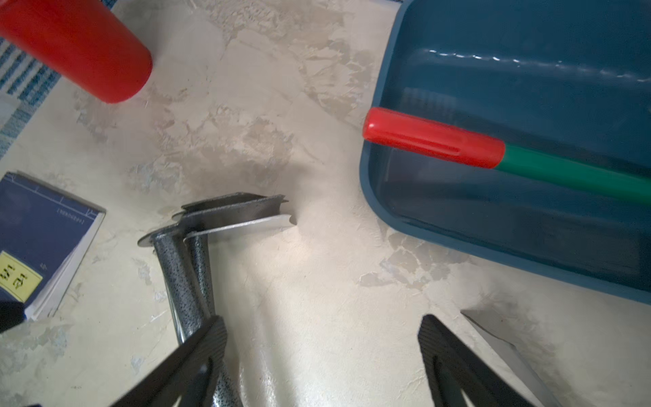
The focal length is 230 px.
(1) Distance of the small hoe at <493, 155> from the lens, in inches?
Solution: Close to 7.2 in.
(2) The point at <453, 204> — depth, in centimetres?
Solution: The camera is 25.1 cm from the point at <453, 204>.
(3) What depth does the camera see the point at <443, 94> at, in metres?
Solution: I'd estimate 0.279 m.
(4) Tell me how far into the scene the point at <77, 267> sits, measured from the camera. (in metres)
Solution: The camera is 0.299 m from the point at <77, 267>.
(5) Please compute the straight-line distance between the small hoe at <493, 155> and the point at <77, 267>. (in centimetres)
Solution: Estimated: 48.7 cm.
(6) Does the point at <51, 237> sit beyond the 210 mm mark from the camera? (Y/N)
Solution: Y
